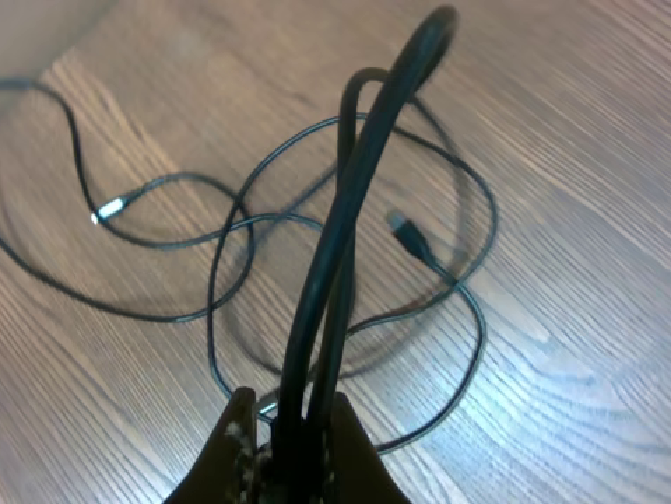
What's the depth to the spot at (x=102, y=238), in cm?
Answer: Around 37.9 centimeters
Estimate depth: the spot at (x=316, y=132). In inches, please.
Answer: Around 14.9 inches
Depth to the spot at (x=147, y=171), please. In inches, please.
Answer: Around 15.2 inches
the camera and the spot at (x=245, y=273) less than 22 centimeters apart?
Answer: No
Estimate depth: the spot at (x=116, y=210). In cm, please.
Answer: Around 38.1 centimeters
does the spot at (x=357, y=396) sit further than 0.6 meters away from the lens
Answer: No
